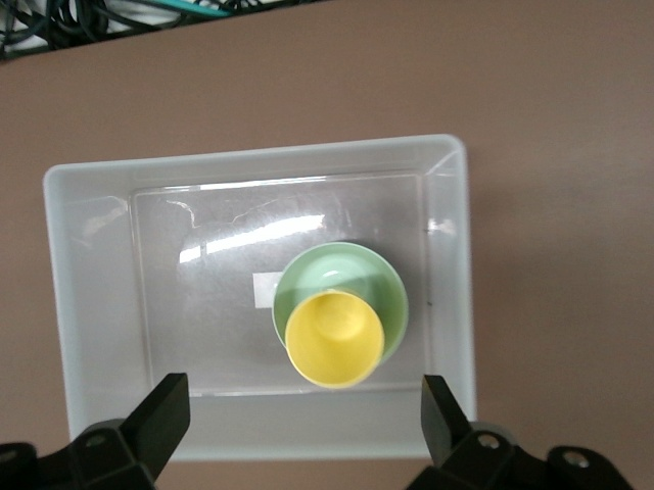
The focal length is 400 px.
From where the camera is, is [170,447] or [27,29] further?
[27,29]

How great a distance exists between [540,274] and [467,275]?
139mm

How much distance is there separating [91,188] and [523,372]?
0.437 m

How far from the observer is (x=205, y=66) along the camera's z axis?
1.276ft

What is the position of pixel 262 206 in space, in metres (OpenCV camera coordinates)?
(-0.067, -0.042, 0.392)

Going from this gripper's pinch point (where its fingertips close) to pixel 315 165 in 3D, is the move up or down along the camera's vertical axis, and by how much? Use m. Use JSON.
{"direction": "up", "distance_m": 0.135}

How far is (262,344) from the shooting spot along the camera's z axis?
15.84 inches

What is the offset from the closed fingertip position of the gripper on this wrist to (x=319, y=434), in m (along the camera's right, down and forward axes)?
(0.001, 0.095, 0.171)

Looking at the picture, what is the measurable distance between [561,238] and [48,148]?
52.1cm

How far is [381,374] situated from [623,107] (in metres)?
0.342

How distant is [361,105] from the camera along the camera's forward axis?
38.1cm

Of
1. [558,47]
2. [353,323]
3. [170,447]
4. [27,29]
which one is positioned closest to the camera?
[170,447]

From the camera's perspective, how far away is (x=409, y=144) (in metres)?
0.290

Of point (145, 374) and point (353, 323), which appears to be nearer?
point (353, 323)

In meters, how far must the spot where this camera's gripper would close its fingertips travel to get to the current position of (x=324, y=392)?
0.256

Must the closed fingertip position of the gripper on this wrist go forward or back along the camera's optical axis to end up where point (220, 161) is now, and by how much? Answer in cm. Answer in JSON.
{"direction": "forward", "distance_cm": 14.3}

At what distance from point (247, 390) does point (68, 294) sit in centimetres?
19.0

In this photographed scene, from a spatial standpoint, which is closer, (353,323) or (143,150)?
(353,323)

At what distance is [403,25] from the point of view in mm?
374

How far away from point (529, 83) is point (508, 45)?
0.134ft

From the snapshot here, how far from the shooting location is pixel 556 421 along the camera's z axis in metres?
0.389

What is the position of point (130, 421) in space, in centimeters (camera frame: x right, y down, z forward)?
(-5.9, 5.1, 11.7)

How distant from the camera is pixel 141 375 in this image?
40.6cm

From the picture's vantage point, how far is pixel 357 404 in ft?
1.256

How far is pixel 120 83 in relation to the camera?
39.6 centimetres

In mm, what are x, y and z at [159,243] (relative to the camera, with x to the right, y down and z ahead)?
(-173, -6, 400)

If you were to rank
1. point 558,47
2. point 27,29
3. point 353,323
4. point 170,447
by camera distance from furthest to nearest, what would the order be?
point 27,29
point 558,47
point 353,323
point 170,447
